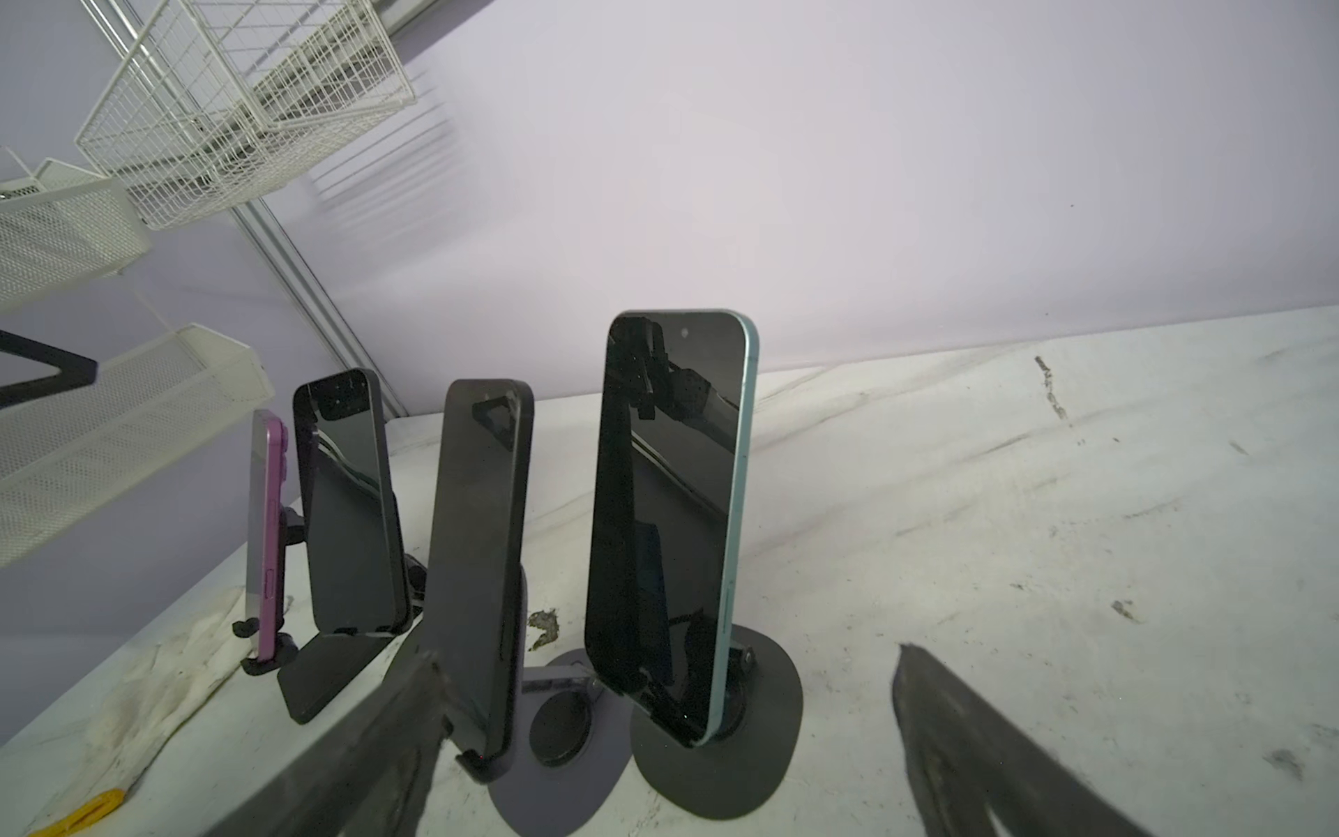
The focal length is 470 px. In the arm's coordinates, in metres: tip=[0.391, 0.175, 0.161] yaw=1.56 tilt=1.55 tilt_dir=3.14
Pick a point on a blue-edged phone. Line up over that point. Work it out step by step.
Blue-edged phone: pixel (665, 523)
Spot straight below the gripper: below the picture
Gap right in the picture ≈ -0.009 m
Gap up in the picture ≈ 0.079 m
Picture right, in the arm's axes = (cos(yaw), sin(yaw)) = (cos(1.56), sin(1.56)) = (0.011, 1.000)
Picture up, in the arm's axes = (-sin(yaw), cos(yaw)) = (-1.000, 0.011)
Move = gap right * picture right + gap up * picture up = -0.009 * (0.011, 1.000) + 0.079 * (-1.000, 0.011) = (-0.079, -0.008) m
Goal = tip + move = (0.391, 0.175) + (-0.079, -0.008) = (0.312, 0.167) m
Distance to move = sqrt((-0.079)^2 + (-0.008)^2) = 0.079 m
Lined up before the move (within 0.02 m)? 0.079 >= 0.02, so no
